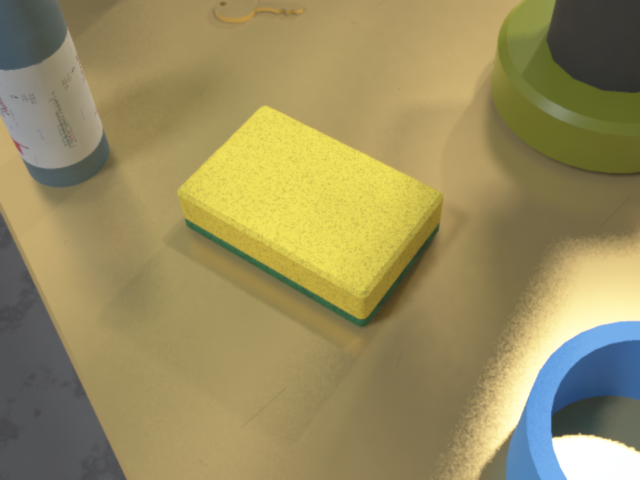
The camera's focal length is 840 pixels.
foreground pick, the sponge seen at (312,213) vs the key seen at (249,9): The sponge.
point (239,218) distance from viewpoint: 376 millimetres.
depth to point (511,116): 428 millimetres.
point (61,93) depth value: 382 millimetres.
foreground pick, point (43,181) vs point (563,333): Point (563,333).
